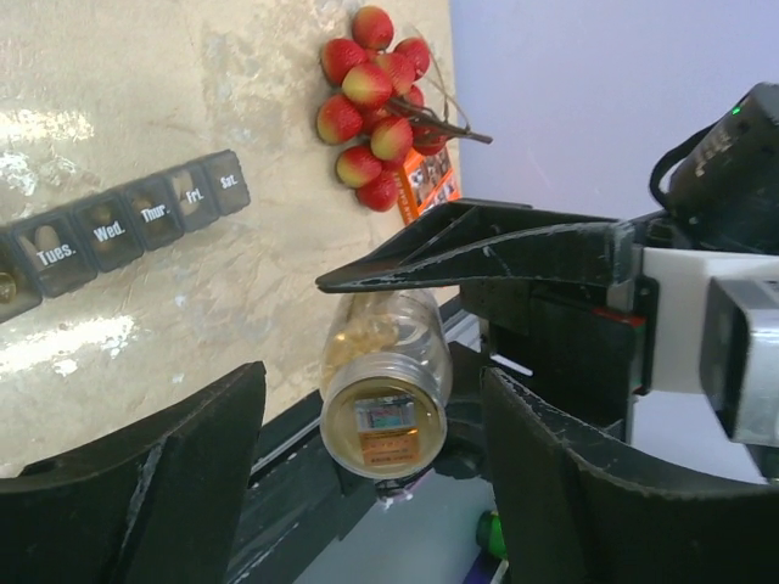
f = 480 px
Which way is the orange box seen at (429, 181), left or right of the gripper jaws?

Right.

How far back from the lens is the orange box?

Its depth is about 53.7 cm.

